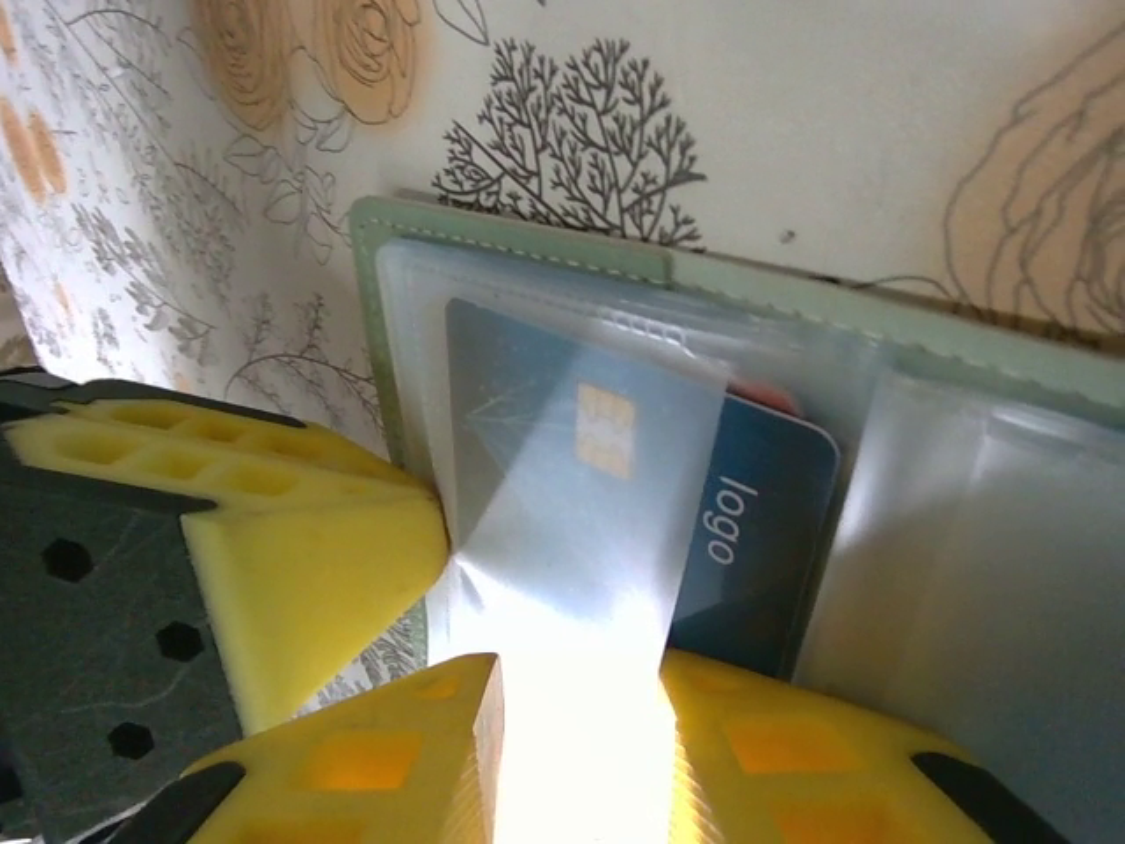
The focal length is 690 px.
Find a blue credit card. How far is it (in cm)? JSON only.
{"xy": [770, 475], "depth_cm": 7.3}
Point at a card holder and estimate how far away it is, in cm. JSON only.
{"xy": [962, 588], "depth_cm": 6.4}
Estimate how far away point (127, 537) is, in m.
0.088
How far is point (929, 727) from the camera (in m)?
0.071
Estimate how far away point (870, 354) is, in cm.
6.3
